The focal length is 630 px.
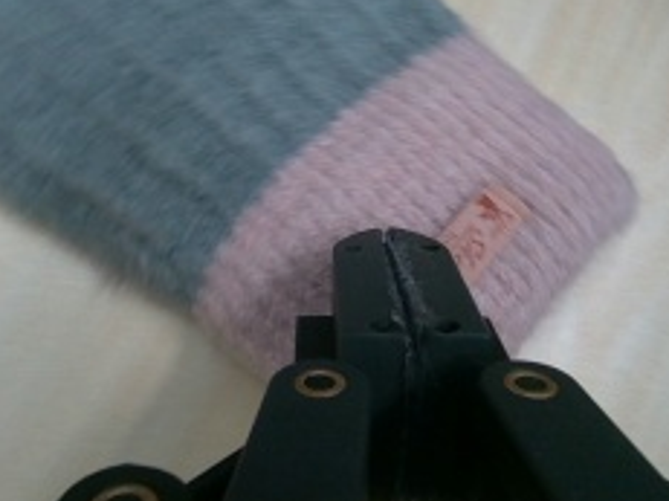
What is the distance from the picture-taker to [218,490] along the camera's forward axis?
0.064m

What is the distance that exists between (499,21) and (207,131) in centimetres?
7.9

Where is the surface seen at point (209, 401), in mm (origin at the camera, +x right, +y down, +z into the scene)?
(-23, 28, 117)

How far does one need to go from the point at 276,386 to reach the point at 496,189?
7.9cm

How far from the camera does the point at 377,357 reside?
0.078m

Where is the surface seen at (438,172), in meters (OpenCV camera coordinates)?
(0.021, -0.016, 0.128)

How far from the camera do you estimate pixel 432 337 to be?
7.8 centimetres

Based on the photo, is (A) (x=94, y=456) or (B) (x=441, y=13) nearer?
(A) (x=94, y=456)

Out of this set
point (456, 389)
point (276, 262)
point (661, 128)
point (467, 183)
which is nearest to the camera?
point (456, 389)

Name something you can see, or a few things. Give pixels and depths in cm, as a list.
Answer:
- small pink label [485,215]: 12.3 cm
- cuff [392,157]: 12.4 cm

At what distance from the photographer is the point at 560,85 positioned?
0.499 feet

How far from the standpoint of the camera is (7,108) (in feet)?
0.398

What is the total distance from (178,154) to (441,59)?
0.207ft

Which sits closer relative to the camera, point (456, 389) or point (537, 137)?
point (456, 389)

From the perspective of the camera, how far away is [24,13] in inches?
4.98

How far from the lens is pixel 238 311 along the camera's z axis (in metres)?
0.106

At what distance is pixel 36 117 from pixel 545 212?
106 mm

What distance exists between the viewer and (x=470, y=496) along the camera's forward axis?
77 mm
